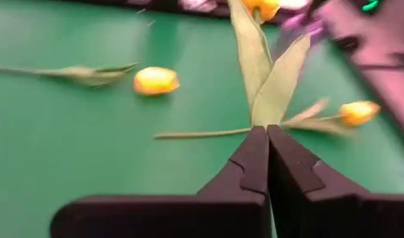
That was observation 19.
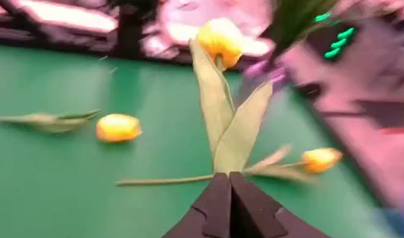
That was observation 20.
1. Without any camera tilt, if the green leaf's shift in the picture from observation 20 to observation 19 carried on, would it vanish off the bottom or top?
top
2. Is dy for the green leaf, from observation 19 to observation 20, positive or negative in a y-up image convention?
negative
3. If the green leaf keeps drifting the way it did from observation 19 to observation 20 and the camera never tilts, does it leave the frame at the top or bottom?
bottom
